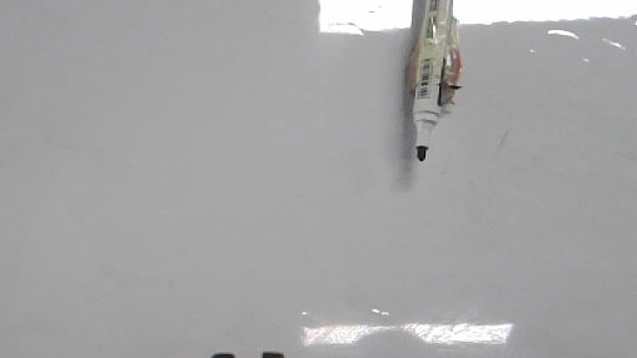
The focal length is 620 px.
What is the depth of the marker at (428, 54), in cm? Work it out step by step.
Real span ≈ 2.7 cm
Edges: (412, 54), (458, 54)
Span in pixels = 458 - 412 = 46 px
Distance from the camera = focal length * real span / span in pixels = 620 * 2.7 / 46 = 36.4 cm
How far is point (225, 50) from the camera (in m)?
0.37
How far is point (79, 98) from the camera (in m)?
0.36
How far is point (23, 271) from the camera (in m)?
0.34
